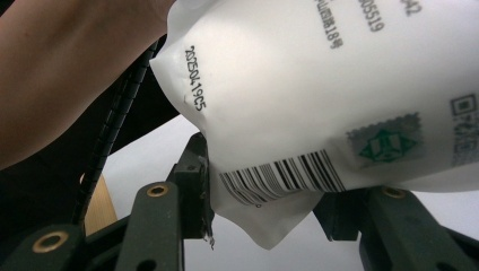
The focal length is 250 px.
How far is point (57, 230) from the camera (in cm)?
5.8
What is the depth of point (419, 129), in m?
0.067
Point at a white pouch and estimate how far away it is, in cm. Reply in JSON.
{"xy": [323, 87], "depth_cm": 5.9}
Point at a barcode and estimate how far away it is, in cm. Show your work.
Location: (258, 184)
Opposite edges: (230, 193), (335, 170)
Apparent size = √((335 − 230)² + (193 − 170)²) = 107 px
Physical size ≈ 3.3 cm
Depth = focal length × physical size / apparent size = 250 × 3.3 / 107 = 7.7 cm
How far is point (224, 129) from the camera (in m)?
0.072
